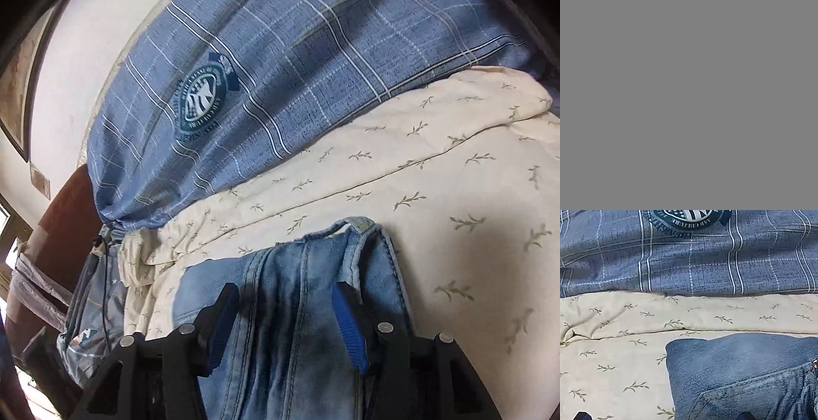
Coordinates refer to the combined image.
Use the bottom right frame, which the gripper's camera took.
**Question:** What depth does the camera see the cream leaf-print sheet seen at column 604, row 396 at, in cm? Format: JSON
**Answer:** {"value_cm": 18.1}

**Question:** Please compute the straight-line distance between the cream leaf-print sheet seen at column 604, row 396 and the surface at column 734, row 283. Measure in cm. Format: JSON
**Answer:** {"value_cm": 27.3}

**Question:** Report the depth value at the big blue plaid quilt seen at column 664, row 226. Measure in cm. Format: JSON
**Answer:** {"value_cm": 31.5}

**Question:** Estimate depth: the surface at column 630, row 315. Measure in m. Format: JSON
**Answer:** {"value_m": 0.310}

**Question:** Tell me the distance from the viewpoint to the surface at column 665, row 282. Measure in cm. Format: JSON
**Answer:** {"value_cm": 34.3}

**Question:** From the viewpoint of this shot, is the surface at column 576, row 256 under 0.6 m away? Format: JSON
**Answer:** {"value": true}

